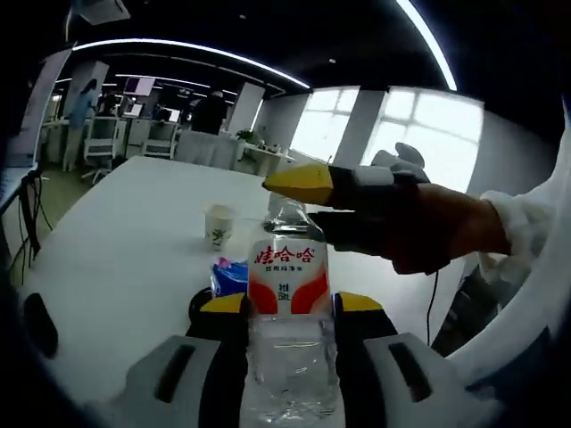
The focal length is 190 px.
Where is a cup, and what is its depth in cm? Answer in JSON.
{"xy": [219, 225], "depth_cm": 34.5}
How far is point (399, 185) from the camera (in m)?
0.131
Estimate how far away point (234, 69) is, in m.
3.967
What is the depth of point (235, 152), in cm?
124.1
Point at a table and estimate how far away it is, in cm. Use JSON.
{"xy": [134, 232], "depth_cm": 29.8}
